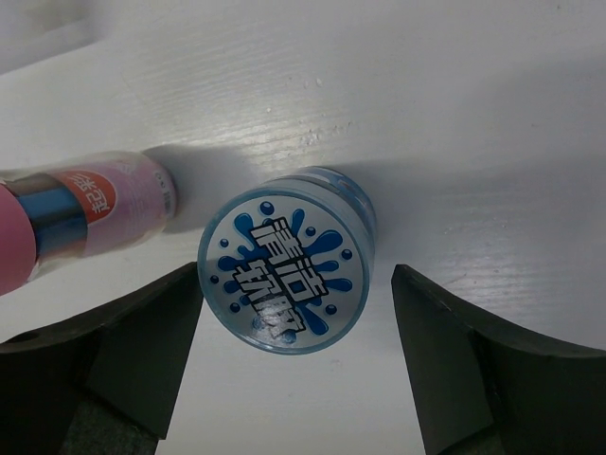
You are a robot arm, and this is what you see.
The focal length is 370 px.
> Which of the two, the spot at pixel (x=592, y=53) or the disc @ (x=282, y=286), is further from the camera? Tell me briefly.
Looks like the spot at pixel (x=592, y=53).
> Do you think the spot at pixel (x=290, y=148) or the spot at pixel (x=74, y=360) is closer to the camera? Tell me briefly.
The spot at pixel (x=74, y=360) is closer to the camera.
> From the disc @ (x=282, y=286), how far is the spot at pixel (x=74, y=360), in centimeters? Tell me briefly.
About 7.0 centimeters.
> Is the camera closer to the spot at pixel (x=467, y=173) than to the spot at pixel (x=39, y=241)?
No
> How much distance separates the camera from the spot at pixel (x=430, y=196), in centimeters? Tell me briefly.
18.0 centimeters, roughly.
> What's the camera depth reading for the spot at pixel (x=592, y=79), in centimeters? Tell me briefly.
Approximately 15.5 centimeters.
